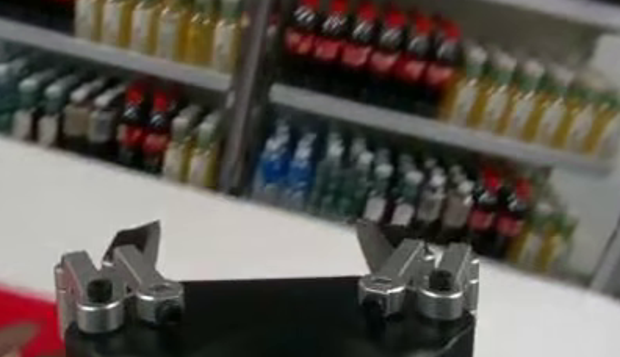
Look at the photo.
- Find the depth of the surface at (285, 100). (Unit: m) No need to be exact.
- 1.29 m
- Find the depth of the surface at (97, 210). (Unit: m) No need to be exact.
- 0.45 m
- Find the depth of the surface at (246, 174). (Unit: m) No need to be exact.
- 1.38 m
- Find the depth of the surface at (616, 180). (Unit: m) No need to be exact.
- 1.41 m
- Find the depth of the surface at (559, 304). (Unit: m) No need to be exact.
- 0.51 m
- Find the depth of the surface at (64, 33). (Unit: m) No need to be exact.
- 1.28 m
